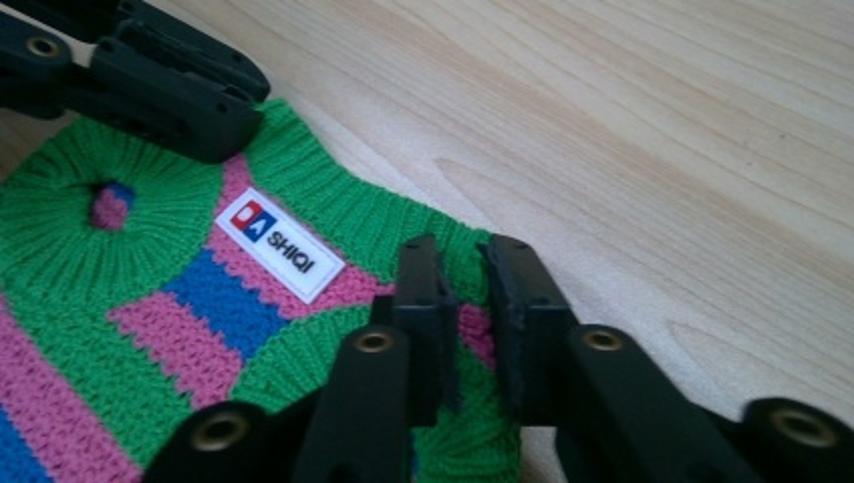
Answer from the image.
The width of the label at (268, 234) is 0.012 m.
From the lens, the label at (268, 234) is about 0.102 m away.
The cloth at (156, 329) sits 0.095 m from the camera.
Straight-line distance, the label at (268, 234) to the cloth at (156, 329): 0.031 m.
